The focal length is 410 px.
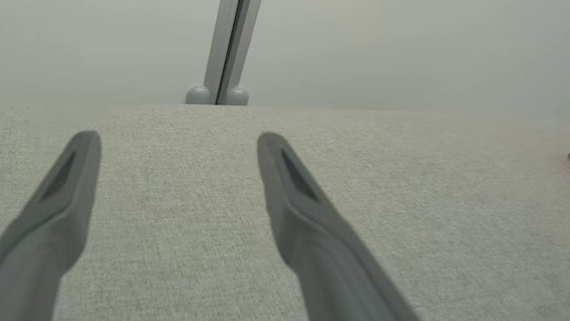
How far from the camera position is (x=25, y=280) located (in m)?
0.061

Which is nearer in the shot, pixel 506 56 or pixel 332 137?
pixel 332 137

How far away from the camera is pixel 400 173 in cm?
35.1

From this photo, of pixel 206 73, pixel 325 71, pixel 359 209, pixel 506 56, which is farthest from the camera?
pixel 506 56

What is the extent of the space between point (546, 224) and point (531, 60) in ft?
2.294

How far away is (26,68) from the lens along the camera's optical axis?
53.2 cm

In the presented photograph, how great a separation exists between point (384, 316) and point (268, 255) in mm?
172

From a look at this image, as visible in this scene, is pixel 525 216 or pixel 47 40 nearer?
pixel 525 216

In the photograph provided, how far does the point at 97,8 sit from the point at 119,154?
0.355 m

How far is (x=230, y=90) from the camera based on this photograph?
695 mm

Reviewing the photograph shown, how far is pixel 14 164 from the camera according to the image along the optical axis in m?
0.235

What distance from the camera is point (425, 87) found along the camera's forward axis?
861 millimetres

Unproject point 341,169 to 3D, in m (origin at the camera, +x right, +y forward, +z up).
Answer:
(0.042, 0.331, -0.006)

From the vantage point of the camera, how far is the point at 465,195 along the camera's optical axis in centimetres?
34.8

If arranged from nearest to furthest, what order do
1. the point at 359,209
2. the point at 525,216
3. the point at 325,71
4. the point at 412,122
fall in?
the point at 359,209, the point at 525,216, the point at 412,122, the point at 325,71

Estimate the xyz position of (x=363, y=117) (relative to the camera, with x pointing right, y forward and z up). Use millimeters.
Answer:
(77, 439, 45)

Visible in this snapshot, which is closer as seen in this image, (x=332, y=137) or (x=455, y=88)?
(x=332, y=137)

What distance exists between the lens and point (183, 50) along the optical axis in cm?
61.4

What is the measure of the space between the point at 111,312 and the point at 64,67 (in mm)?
494

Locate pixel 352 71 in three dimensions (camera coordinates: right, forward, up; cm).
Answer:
(12.0, 77.1, 16.3)

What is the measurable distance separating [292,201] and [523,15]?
0.916 meters

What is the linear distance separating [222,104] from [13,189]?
507mm

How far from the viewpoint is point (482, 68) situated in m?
0.886
